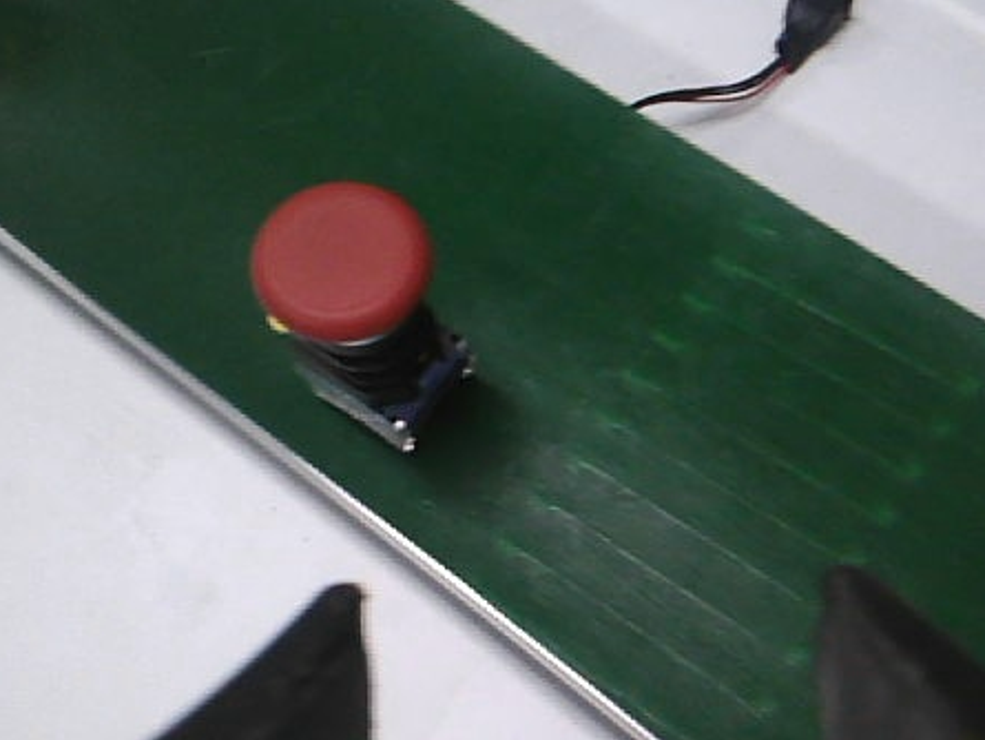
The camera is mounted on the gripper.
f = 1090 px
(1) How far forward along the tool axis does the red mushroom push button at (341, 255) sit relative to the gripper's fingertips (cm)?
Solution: 12.4cm.
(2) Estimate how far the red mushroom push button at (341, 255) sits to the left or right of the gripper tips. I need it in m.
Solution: 0.056m to the left.
